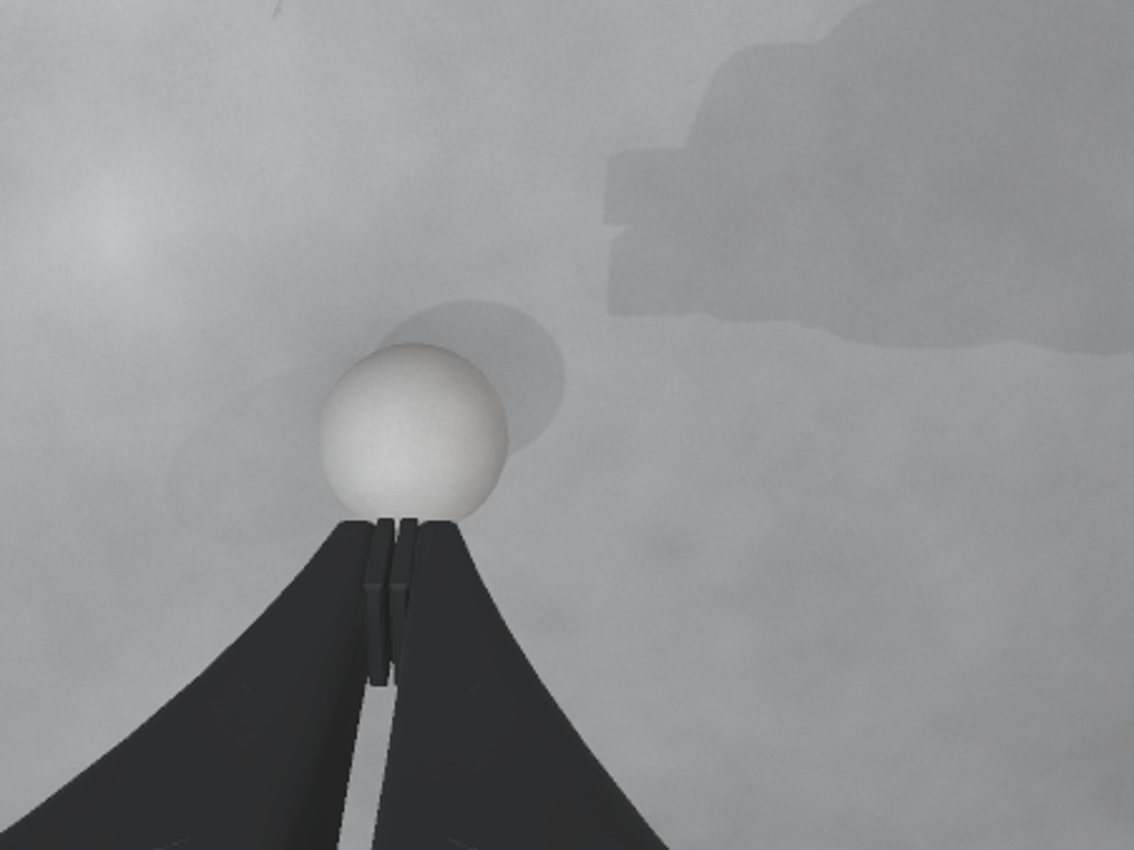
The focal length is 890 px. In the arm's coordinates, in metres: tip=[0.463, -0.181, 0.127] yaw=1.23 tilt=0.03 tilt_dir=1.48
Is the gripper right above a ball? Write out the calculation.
Ball: pixel (413, 436)
Where the gripper would land: (416, 416)
Error right in the image ≈ 0.000 m
Error up in the image ≈ -0.002 m
Image right, in the arm's axes = (cos(yaw), sin(yaw)) = (cos(1.23), sin(1.23)) = (0.334, 0.942)
Image up, in the arm's axes = (-sin(yaw), cos(yaw)) = (-0.942, 0.334)
Move = error right × image right + error up × image up = 0.000 × (0.334, 0.942) + (-0.002) × (-0.942, 0.334) = (0.002, -0.001) m
Goal = tip + move = (0.463, -0.181) + (0.002, -0.001) = (0.465, -0.182) m
Distance to move = √(0.002² + (-0.001)²) = 0.002 m
Lined up (within 0.02 m)? 0.002 < 0.02, so yes
